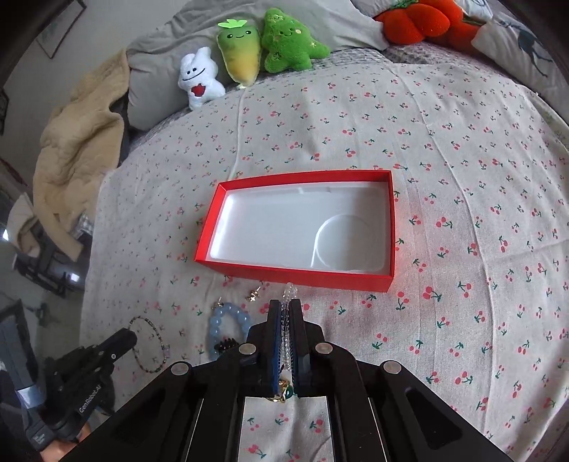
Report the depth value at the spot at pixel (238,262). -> 20.4 centimeters
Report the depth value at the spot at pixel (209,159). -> 34.4 centimeters
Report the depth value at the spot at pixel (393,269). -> 13.5 centimeters
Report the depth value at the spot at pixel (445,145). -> 21.2 centimeters
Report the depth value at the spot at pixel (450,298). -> 15.1 centimeters
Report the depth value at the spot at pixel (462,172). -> 18.9 centimeters
